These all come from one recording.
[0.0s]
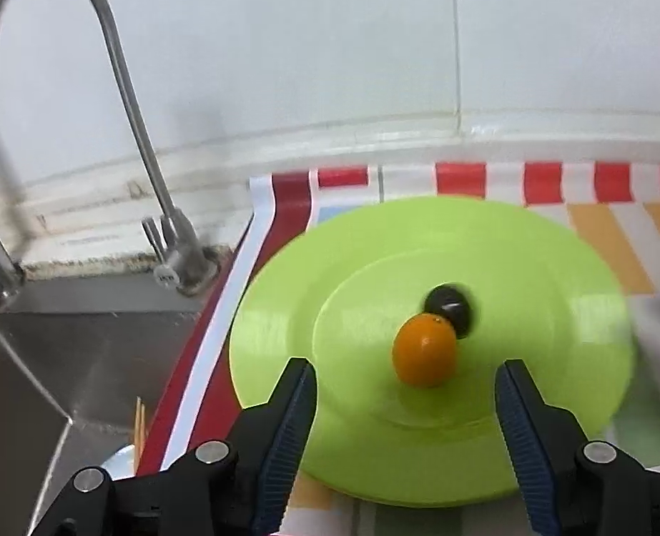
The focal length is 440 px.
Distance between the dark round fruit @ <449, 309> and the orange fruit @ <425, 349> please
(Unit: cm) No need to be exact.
I get 3 cm.
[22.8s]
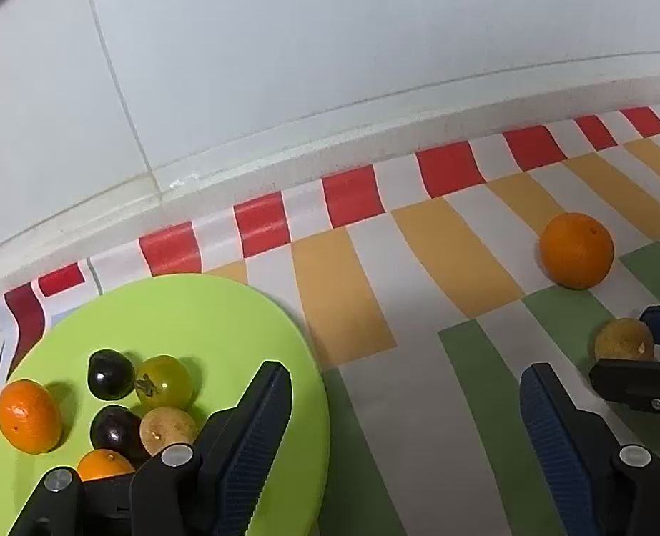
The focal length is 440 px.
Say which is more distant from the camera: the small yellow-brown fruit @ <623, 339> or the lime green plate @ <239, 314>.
The lime green plate is farther.
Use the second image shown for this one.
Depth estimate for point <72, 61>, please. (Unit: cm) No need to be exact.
Its depth is about 23 cm.
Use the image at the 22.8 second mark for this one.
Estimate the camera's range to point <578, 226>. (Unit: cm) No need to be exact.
It's roughly 19 cm from the lens.
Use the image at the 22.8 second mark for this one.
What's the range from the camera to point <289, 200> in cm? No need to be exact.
Around 30 cm.
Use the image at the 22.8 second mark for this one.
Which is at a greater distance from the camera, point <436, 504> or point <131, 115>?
Point <131, 115> is the farther one.
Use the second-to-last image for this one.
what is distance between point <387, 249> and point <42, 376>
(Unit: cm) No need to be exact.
That's roughly 43 cm.
